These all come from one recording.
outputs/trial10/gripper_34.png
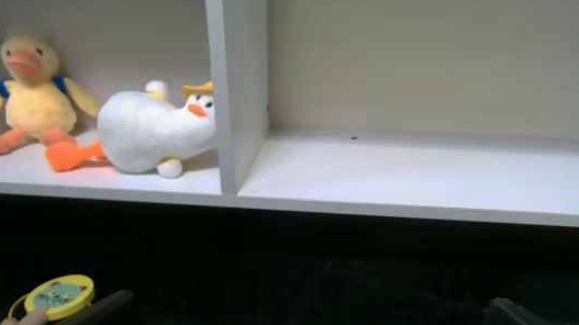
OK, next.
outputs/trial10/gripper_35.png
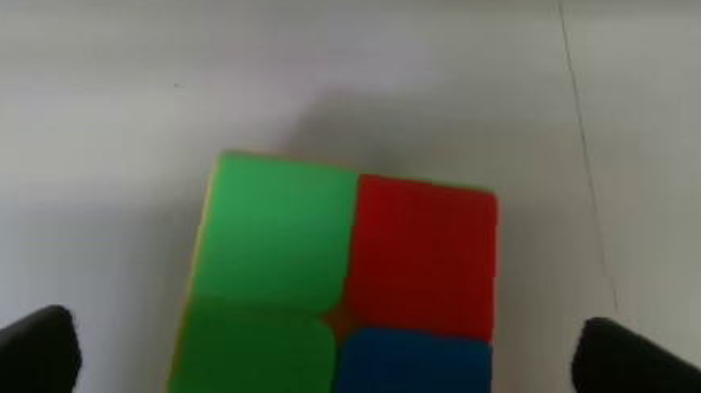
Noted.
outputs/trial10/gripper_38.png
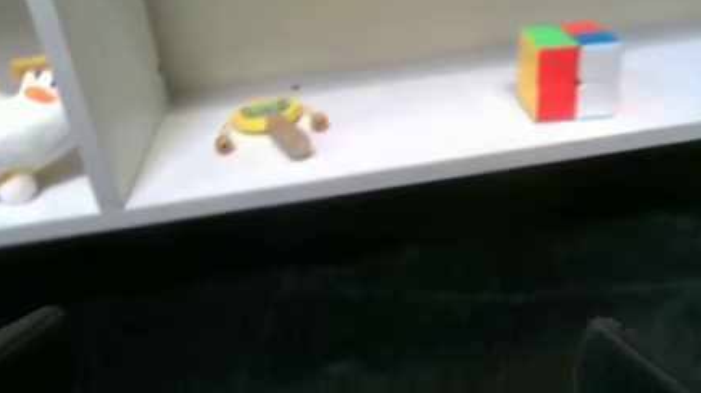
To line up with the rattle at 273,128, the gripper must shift left.
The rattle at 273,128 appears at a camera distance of 35.5 cm.
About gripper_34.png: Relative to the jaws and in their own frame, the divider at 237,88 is 6.7 cm to the left, 0.7 cm up and 22.9 cm forward.
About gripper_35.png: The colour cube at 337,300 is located 0.4 cm from the end effector's fingertips.
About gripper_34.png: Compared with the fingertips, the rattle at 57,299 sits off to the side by 21.5 cm to the left.
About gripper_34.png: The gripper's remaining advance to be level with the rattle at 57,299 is 14.1 cm.
